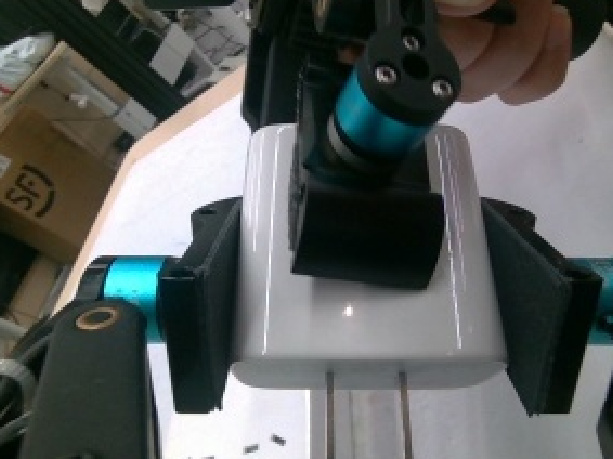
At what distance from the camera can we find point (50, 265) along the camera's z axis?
2662mm

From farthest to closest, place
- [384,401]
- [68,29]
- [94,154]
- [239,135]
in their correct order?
[94,154]
[68,29]
[239,135]
[384,401]

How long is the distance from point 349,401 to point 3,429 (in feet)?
0.527

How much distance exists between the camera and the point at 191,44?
2706mm

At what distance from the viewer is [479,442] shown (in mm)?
165

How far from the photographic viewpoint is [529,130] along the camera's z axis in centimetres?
23.1

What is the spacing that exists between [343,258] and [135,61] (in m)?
1.443

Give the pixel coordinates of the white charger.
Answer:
(369,332)

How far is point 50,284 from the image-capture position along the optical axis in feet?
8.630

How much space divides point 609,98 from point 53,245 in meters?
2.777

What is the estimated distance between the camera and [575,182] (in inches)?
7.83

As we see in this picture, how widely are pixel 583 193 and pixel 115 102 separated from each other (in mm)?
2366

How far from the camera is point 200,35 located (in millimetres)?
2930

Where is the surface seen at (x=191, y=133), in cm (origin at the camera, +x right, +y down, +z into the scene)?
(-13.3, -11.2, 54.8)

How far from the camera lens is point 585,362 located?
0.516 feet

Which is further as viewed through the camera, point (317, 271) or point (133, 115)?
point (133, 115)

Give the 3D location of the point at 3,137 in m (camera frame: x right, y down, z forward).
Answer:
(-1.513, -0.460, 2.349)

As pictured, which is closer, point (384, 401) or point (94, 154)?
point (384, 401)
